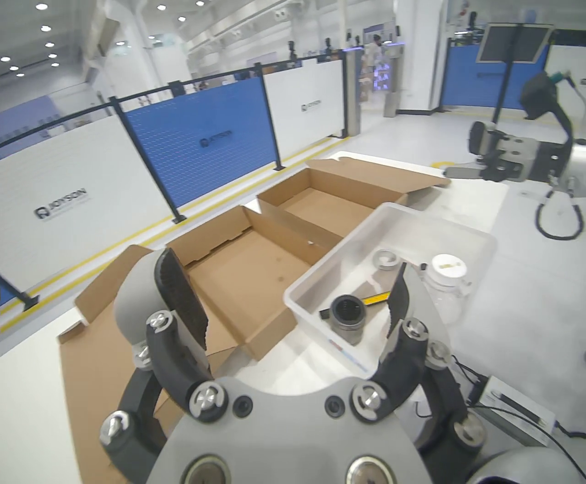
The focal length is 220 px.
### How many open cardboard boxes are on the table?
Two.

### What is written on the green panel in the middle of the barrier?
That panel is blue; it says JOYSON.

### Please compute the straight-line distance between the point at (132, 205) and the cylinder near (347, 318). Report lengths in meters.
2.39 m.

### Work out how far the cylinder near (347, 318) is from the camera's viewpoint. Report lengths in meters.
0.31 m.

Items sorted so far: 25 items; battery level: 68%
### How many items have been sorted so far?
So far, 25 items have been sorted.

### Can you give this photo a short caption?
Gripper above boxes and a clear plastic bin

